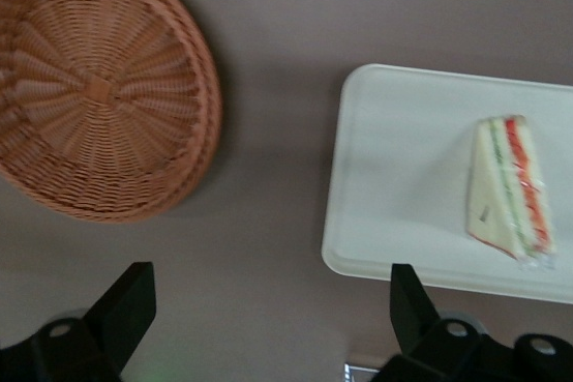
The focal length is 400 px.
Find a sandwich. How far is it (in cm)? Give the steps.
Location: (510, 191)
Opposite edges: (491, 118), (514, 257)
Apparent size = √((514 - 491)² + (257 - 118)²) = 141 px
True size ≈ 14.5 cm
Distance from the camera = focal length × true size / apparent size = 400 × 14.5 / 141 = 41.1 cm
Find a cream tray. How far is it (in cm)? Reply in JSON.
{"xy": [406, 154], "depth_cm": 45.6}
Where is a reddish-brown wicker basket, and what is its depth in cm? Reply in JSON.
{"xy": [86, 82], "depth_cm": 44.7}
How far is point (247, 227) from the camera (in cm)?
50.4
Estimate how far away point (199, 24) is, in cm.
42.9
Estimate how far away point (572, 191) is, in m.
0.454
